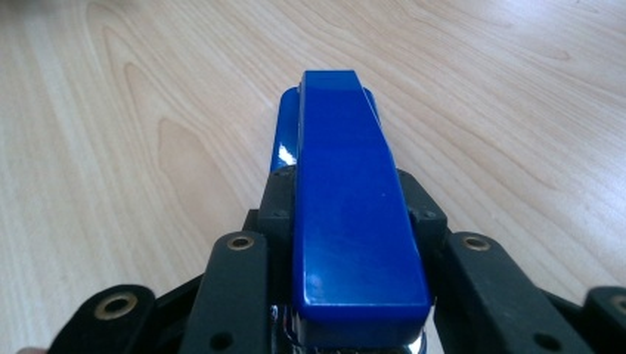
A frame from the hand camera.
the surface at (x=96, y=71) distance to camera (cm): 19.6
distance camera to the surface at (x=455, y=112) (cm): 17.1
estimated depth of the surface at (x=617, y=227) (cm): 13.3
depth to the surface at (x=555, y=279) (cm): 12.2
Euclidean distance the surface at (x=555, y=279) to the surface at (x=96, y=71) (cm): 25.9
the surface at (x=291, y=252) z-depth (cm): 7.6
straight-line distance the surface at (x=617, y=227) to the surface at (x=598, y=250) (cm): 1.6
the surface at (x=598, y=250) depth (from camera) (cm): 12.8
